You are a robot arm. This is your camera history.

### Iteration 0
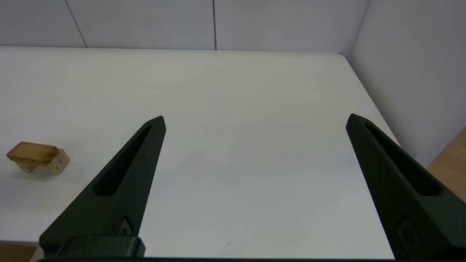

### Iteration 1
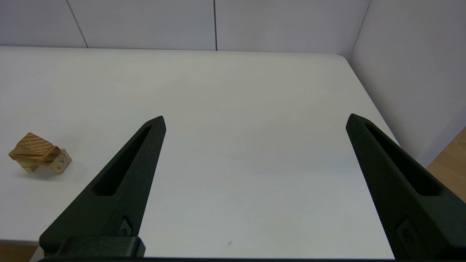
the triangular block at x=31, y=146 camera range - 35.8 cm
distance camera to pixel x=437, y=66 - 37.3 cm
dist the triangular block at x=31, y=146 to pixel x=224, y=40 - 52.0 cm
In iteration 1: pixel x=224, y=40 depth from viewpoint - 68.4 cm
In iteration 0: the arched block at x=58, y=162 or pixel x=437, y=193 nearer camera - pixel x=437, y=193
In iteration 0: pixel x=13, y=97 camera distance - 53.1 cm
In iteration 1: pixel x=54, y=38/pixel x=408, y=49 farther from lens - pixel x=54, y=38
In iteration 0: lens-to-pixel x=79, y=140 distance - 43.1 cm
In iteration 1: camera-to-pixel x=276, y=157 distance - 39.8 cm
